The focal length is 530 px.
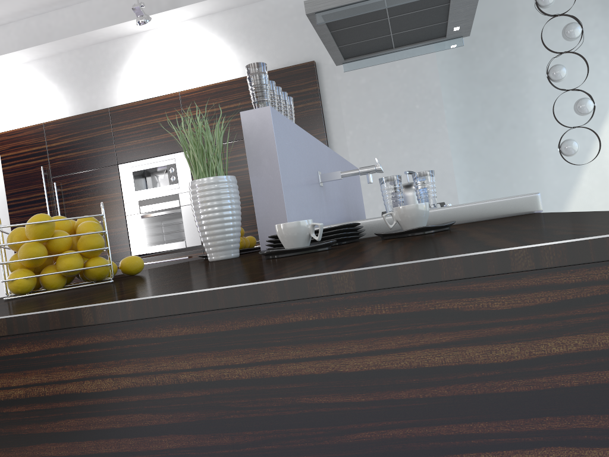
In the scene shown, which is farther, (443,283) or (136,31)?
(136,31)

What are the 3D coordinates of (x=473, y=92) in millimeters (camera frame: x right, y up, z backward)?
(1772, 1428, -5543)

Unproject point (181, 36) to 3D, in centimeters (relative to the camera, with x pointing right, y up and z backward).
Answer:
(-124, 194, -534)

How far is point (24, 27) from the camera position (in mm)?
5395

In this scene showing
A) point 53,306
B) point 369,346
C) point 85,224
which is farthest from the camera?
point 85,224

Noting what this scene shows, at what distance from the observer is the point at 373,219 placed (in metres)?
1.56

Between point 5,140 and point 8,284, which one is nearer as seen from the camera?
point 8,284

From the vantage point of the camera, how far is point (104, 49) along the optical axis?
553cm

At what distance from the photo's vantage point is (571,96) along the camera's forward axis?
17.5 feet

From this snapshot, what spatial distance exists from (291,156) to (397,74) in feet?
11.2

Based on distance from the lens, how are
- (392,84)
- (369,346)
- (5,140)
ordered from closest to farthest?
(369,346)
(392,84)
(5,140)

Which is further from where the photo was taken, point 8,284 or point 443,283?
point 8,284

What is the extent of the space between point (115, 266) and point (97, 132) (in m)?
4.64

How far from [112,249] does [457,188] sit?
369 cm

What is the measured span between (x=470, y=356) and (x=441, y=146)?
455cm

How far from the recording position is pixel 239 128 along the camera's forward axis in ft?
16.9

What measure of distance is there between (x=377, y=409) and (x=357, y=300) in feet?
0.33

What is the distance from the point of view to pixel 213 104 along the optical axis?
521 cm

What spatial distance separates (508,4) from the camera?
545 centimetres

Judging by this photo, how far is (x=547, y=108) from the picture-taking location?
5.38 m

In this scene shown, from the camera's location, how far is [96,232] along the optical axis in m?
1.06

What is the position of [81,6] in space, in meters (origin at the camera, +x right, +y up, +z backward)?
(-2.21, 2.21, -5.24)

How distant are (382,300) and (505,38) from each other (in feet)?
18.8
